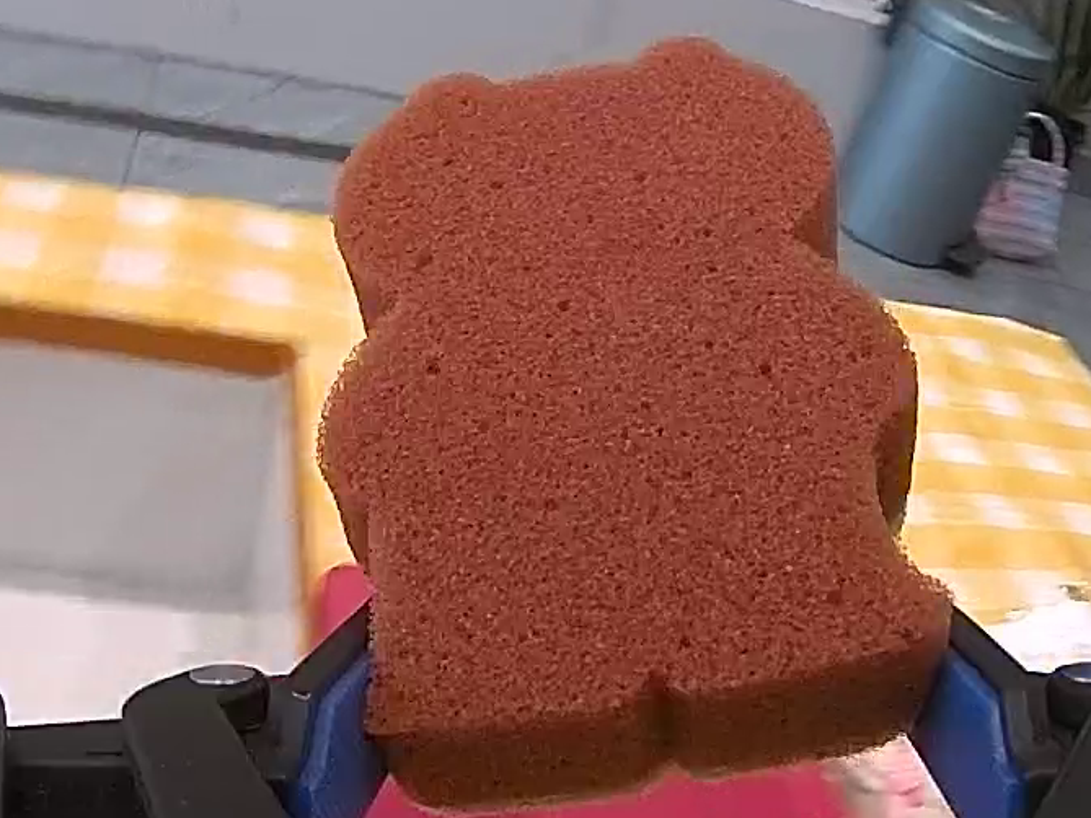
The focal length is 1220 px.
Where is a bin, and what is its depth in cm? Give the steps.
Pixel: (940, 123)
Endpoints: (873, 248), (994, 6)
Size in the image = √((994 − 873)² + (248 − 6)²) = 271 px
Real size ≈ 43.6 cm
Depth = focal length × real size ÷ size in the image = 1220 × 43.6 ÷ 271 = 196.3 cm
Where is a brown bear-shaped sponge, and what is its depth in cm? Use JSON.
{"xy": [623, 424], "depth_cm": 12.7}
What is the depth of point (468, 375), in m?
0.130
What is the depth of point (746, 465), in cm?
12.4
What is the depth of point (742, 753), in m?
0.115
